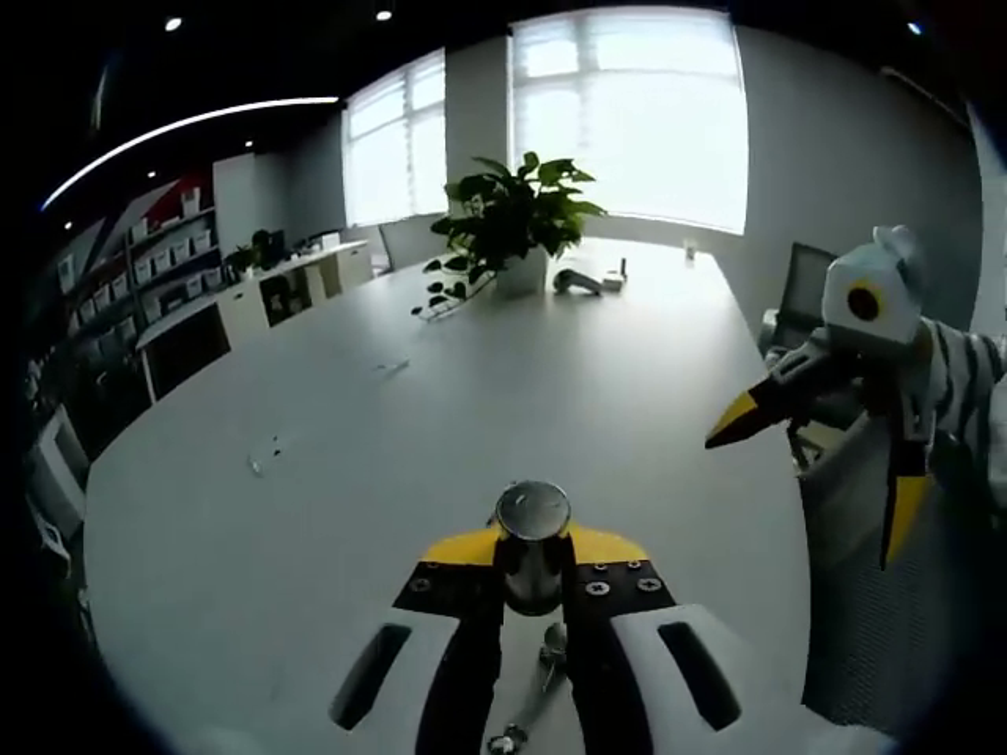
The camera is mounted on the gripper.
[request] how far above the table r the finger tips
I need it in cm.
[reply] about 13.0cm
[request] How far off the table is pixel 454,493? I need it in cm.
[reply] about 0.0cm
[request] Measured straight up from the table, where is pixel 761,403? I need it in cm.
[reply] about 12.3cm
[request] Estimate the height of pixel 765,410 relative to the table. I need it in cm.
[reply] about 12.0cm
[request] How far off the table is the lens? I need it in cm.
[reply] about 24.1cm
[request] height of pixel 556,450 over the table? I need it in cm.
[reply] about 0.0cm
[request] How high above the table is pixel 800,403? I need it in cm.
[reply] about 12.9cm
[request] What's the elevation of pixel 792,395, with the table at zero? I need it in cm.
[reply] about 13.3cm
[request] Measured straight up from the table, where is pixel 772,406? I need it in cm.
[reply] about 12.3cm
